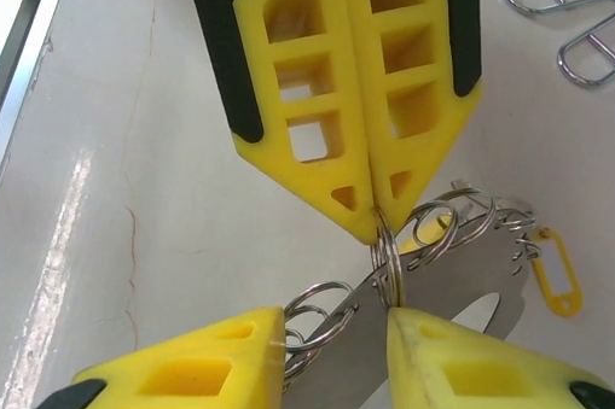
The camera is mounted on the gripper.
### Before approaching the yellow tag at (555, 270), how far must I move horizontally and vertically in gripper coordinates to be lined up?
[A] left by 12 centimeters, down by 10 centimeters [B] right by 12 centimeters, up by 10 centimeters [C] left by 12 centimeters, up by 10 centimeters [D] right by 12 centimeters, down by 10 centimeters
[D]

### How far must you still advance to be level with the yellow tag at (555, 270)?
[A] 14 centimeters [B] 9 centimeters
[A]

